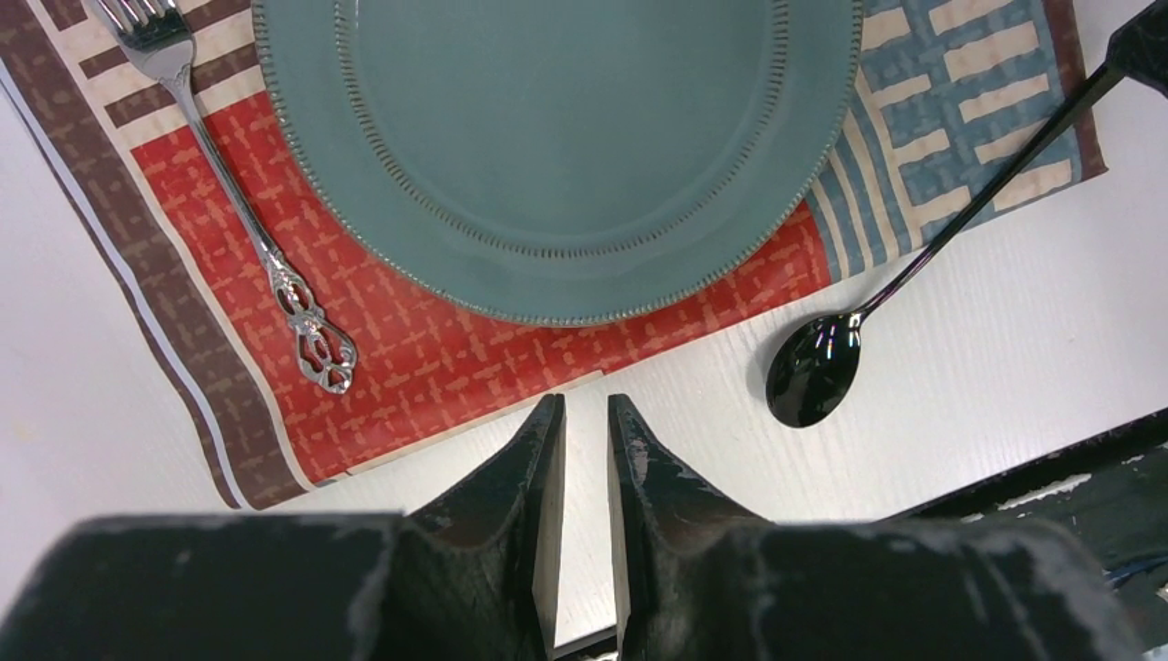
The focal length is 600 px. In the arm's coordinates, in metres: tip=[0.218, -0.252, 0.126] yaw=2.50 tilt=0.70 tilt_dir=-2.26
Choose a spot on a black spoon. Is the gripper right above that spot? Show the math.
Black spoon: at (817, 361)
Where the gripper would land: (576, 330)
Gap right in the image: about 0.104 m
Gap up in the image: about -0.014 m
Image right, in the arm's axes = (cos(yaw), sin(yaw)) = (cos(2.50), sin(2.50)) = (-0.801, 0.598)
Image up, in the arm's axes = (-sin(yaw), cos(yaw)) = (-0.598, -0.801)
Move = gap right * image right + gap up * image up = 0.104 * (-0.801, 0.598) + (-0.014) * (-0.598, -0.801) = (-0.075, 0.073) m
Goal = tip + move = (0.218, -0.252) + (-0.075, 0.073) = (0.143, -0.179) m
Length of the move = sqrt((-0.075)^2 + 0.073^2) = 0.105 m
Lined up (within 0.02 m)? 0.105 >= 0.02, so no
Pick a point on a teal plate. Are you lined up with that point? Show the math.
Teal plate: at (561, 150)
Where the gripper would land: (576, 330)
Gap right in the image: about -0.005 m
Gap up in the image: about 0.074 m
Image right, in the arm's axes = (cos(yaw), sin(yaw)) = (cos(2.50), sin(2.50)) = (-0.801, 0.598)
Image up, in the arm's axes = (-sin(yaw), cos(yaw)) = (-0.598, -0.801)
Move = gap right * image right + gap up * image up = -0.005 * (-0.801, 0.598) + 0.074 * (-0.598, -0.801) = (-0.040, -0.062) m
Goal = tip + move = (0.218, -0.252) + (-0.040, -0.062) = (0.178, -0.314) m
Length of the move = sqrt((-0.040)^2 + (-0.062)^2) = 0.074 m
Lined up (within 0.02 m)? 0.074 >= 0.02, so no
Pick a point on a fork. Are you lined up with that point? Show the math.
Fork: at (148, 26)
Where the gripper would land: (576, 330)
Gap right in the image: about -0.163 m
Gap up in the image: about 0.121 m
Image right, in the arm's axes = (cos(yaw), sin(yaw)) = (cos(2.50), sin(2.50)) = (-0.801, 0.598)
Image up, in the arm's axes = (-sin(yaw), cos(yaw)) = (-0.598, -0.801)
Move = gap right * image right + gap up * image up = -0.163 * (-0.801, 0.598) + 0.121 * (-0.598, -0.801) = (0.058, -0.194) m
Goal = tip + move = (0.218, -0.252) + (0.058, -0.194) = (0.276, -0.446) m
Length of the move = sqrt(0.058^2 + (-0.194)^2) = 0.202 m
Lined up (within 0.02 m)? 0.202 >= 0.02, so no
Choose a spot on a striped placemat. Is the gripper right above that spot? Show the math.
Striped placemat: at (971, 62)
Where the gripper would land: (576, 330)
Gap right in the image: about 0.161 m
Gap up in the image: about 0.109 m
Image right, in the arm's axes = (cos(yaw), sin(yaw)) = (cos(2.50), sin(2.50)) = (-0.801, 0.598)
Image up, in the arm's axes = (-sin(yaw), cos(yaw)) = (-0.598, -0.801)
Move = gap right * image right + gap up * image up = 0.161 * (-0.801, 0.598) + 0.109 * (-0.598, -0.801) = (-0.194, 0.009) m
Goal = tip + move = (0.218, -0.252) + (-0.194, 0.009) = (0.024, -0.243) m
Length of the move = sqrt((-0.194)^2 + 0.009^2) = 0.194 m
Lined up (within 0.02 m)? 0.194 >= 0.02, so no
